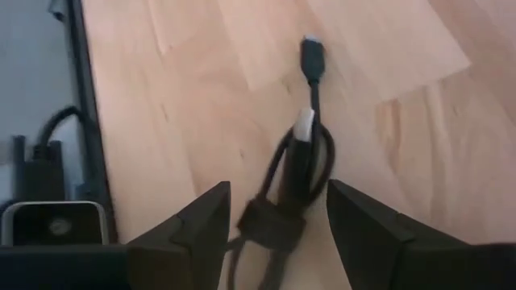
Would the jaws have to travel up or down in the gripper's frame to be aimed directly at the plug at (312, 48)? Up.
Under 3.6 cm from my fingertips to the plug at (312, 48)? Nope.
